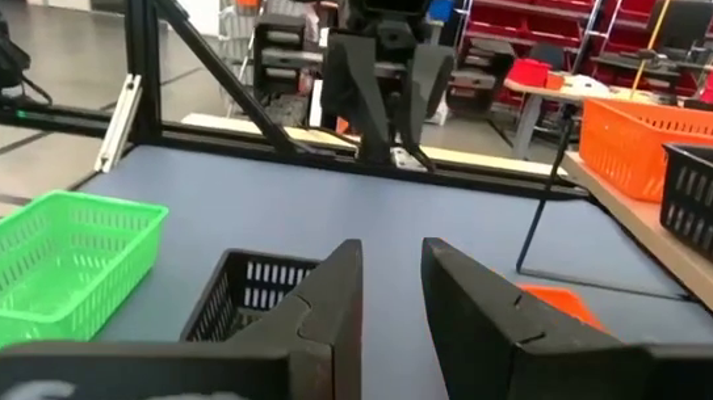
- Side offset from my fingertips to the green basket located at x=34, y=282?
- left by 26.2 centimeters
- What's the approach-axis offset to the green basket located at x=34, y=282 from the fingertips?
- 19.0 centimeters
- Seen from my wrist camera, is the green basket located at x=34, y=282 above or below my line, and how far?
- down by 13.7 centimeters
